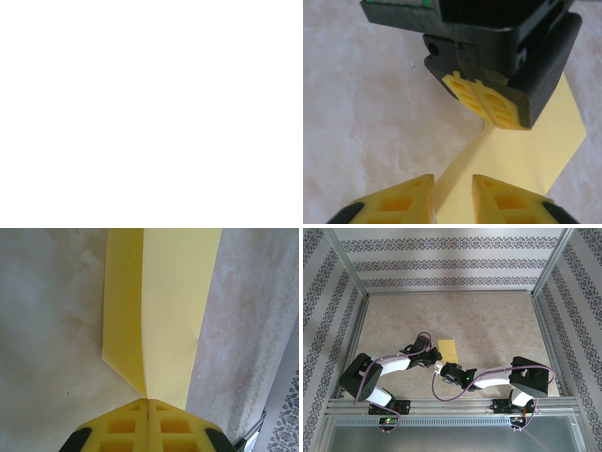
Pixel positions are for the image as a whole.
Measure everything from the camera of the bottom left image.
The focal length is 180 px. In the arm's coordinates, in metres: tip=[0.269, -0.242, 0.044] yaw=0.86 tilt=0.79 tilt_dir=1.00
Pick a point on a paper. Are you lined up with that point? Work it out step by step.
Paper: pixel (173, 312)
Going straight down, the gripper lands at: (113, 384)
Offset right in the image: about 0.040 m
Offset up in the image: about 0.041 m
Image right, in the arm's axes = (cos(yaw), sin(yaw)) = (cos(0.86), sin(0.86)) = (0.652, 0.758)
Image up, in the arm's axes = (-sin(yaw), cos(yaw)) = (-0.758, 0.652)
Move = offset right * image right + offset up * image up = 0.040 * (0.652, 0.758) + 0.041 * (-0.758, 0.652) = (-0.005, 0.057) m
Target = tip + move = (0.269, -0.242) + (-0.005, 0.057) = (0.264, -0.185) m
Distance to move = sqrt((-0.005)^2 + 0.057^2) = 0.057 m
Lined up (within 0.02 m)? 0.057 >= 0.02, so no
